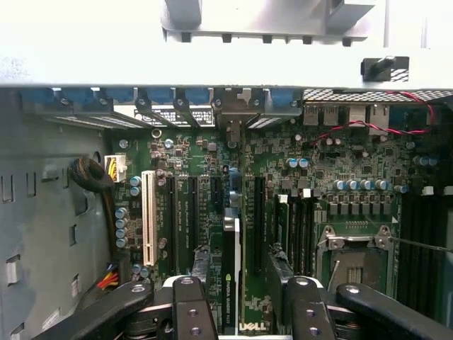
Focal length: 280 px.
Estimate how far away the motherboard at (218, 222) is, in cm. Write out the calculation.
Actual size ≈ 27.0 cm
Opposite edges: (117, 227), (400, 214)
Size in pixels = √((400 - 117)² + (227 - 214)²) = 283 px
Depth = focal length × actual size / size in pixels = 280 × 27.0 / 283 = 26.7 cm
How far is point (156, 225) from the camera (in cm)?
26.0
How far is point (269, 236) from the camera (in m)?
0.266
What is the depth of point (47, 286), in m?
0.173
